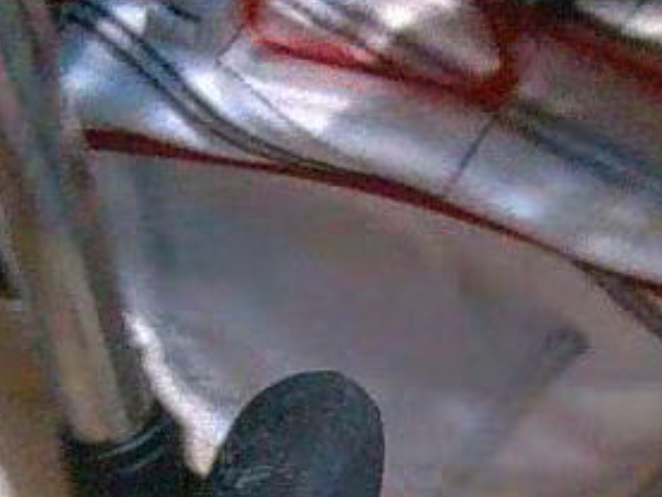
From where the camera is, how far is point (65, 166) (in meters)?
0.20

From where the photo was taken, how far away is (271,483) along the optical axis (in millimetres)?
74

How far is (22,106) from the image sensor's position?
0.626 ft

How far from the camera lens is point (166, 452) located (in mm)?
243

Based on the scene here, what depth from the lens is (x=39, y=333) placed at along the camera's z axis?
0.729 ft

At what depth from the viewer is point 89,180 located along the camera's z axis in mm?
208
